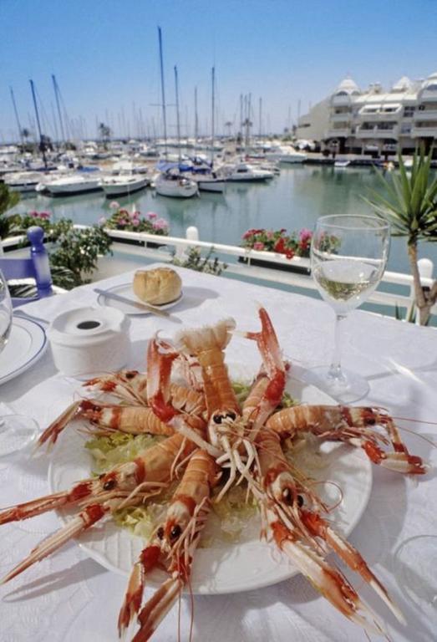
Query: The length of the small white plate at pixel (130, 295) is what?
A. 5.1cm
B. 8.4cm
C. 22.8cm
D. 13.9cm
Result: D
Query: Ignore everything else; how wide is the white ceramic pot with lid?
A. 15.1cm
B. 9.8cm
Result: B
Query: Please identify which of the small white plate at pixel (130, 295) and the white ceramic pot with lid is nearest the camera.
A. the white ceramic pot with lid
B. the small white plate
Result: A
